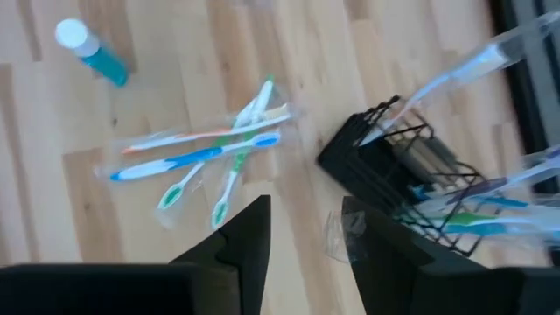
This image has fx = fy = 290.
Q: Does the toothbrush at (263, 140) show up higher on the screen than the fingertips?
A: yes
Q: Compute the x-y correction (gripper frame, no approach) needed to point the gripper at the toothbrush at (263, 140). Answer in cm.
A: 2.9 to the left, then 3.7 down
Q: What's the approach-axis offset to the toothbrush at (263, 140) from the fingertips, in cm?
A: 21.0
